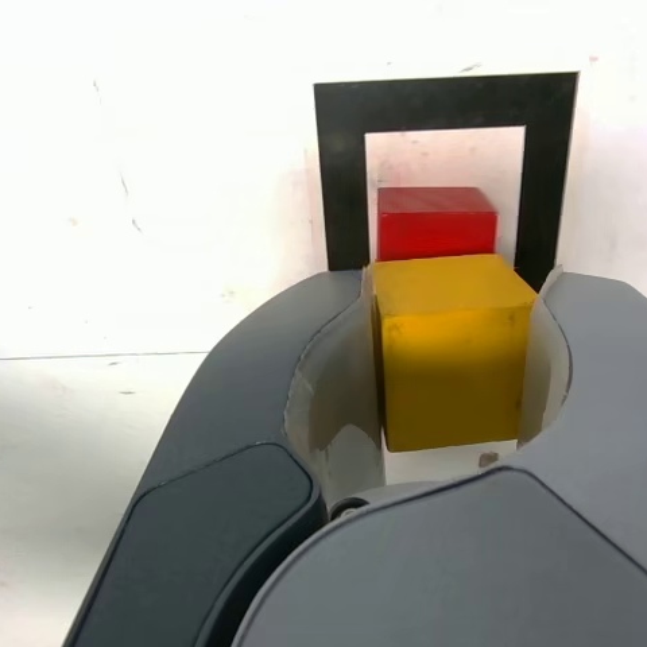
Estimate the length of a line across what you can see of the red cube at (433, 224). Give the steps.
Actual size ≈ 4.1 cm
Endpoints: (378, 224), (498, 224)
Size in the image = 498 - 378 = 120 px
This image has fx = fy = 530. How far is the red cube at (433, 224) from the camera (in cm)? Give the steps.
Depth = focal length * actual size / size in the image = 530 * 4.1 / 120 = 18.1 cm
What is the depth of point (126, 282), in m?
0.23
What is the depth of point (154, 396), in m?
0.25
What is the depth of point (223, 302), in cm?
23.1
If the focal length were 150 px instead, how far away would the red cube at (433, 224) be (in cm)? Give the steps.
Depth = focal length * actual size / size in the image = 150 * 4.1 / 120 = 5.1 cm
